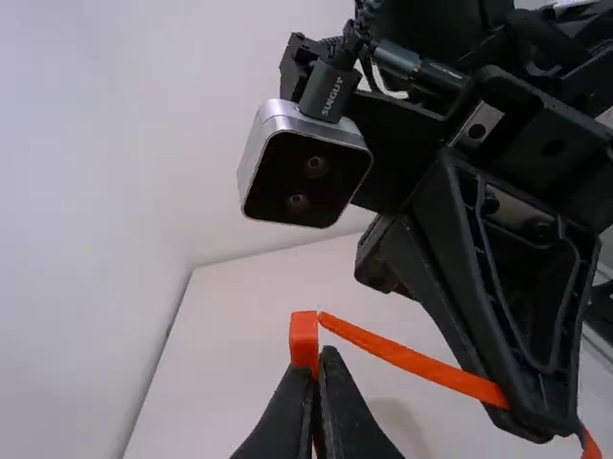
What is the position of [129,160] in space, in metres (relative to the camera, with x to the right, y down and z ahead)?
(-0.392, -0.155, 0.787)

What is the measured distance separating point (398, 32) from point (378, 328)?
0.540 m

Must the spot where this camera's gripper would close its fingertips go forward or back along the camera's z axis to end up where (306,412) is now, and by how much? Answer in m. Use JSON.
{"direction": "back", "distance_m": 0.030}

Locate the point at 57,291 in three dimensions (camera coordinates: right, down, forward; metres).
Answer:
(-0.341, 0.077, 0.492)

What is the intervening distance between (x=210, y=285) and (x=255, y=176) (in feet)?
2.655

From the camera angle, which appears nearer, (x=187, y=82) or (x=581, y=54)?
(x=581, y=54)

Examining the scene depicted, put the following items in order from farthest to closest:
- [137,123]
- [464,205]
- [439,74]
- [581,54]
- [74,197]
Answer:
[137,123], [74,197], [581,54], [439,74], [464,205]

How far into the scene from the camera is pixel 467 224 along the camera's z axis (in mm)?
114

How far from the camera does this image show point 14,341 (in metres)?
0.409

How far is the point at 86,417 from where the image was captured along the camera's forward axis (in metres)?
0.488

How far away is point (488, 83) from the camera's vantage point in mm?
125

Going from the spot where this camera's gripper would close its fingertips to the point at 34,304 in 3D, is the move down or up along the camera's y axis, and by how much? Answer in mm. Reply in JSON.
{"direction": "down", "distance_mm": 52}

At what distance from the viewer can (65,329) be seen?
487 mm

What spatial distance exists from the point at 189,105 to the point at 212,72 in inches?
3.43

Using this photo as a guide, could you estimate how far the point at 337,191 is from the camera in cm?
14.1

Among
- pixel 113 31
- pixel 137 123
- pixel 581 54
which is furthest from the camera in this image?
pixel 137 123

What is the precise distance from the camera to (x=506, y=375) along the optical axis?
0.298 ft

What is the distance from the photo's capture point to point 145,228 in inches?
30.94

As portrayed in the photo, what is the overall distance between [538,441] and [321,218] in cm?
9.7

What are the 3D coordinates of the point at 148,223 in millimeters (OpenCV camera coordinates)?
(-362, -22, 812)

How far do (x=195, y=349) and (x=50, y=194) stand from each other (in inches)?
13.98

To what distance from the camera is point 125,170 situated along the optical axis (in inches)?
29.99

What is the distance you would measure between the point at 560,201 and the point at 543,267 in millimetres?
26

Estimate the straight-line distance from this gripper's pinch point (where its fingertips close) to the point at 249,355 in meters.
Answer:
0.594

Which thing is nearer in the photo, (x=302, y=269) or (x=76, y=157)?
(x=76, y=157)

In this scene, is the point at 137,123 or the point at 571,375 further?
the point at 137,123

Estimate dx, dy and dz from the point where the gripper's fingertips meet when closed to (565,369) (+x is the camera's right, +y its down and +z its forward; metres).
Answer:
(0.066, 0.002, 0.003)
